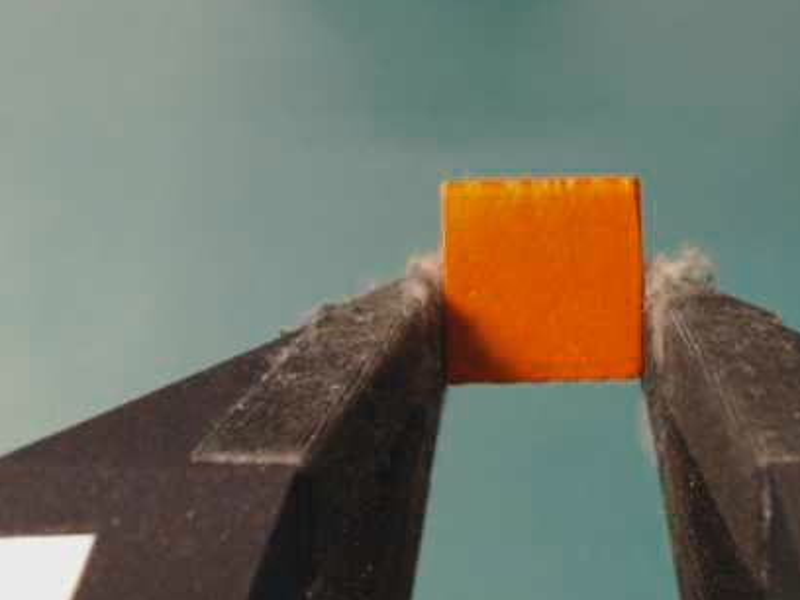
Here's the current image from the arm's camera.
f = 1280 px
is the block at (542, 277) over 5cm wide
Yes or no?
No.
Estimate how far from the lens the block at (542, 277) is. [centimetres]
15.5cm.
